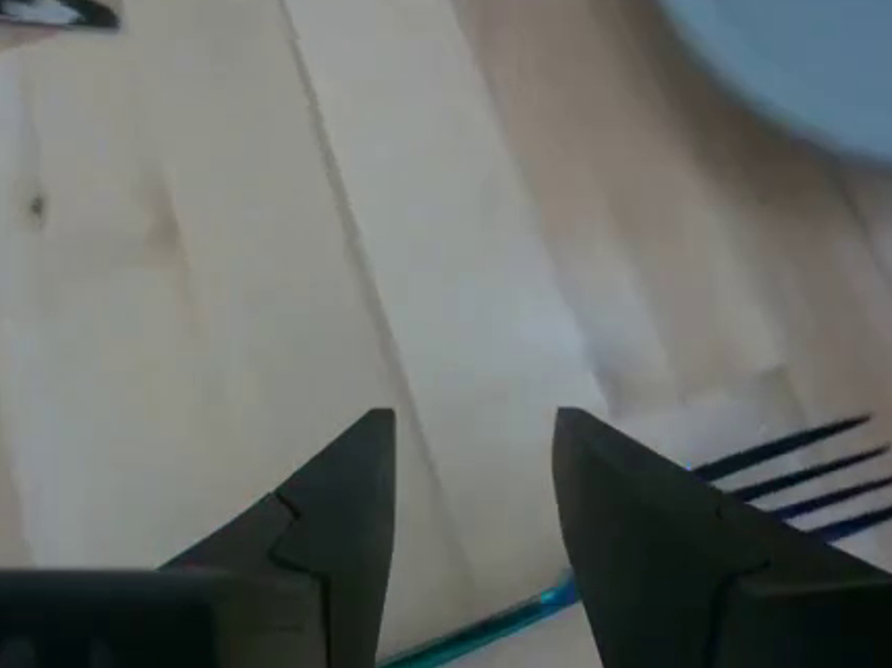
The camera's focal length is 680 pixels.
the tines at <803, 476> above/below tool axis (wrist cam): Down: 3.2 cm.
lateral gap from the jaws to the tines at <803, 476>: Right: 8.0 cm.
fingers to the tines at <803, 476> forward along the gripper's axis: 3.5 cm.
